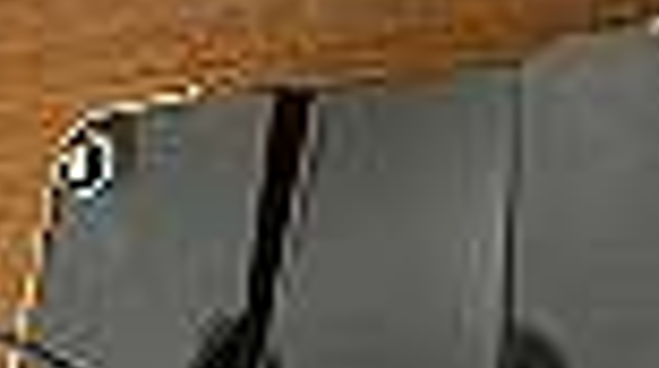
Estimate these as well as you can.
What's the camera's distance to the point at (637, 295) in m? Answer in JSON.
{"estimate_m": 0.425}

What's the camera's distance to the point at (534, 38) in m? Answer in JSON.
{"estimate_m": 0.715}

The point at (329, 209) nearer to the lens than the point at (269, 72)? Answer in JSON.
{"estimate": true}

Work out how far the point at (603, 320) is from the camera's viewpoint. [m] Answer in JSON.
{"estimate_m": 0.428}

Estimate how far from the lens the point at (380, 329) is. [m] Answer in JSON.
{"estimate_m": 0.522}

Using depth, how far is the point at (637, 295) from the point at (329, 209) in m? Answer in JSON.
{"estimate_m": 0.237}

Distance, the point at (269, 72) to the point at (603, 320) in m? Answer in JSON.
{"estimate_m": 0.542}

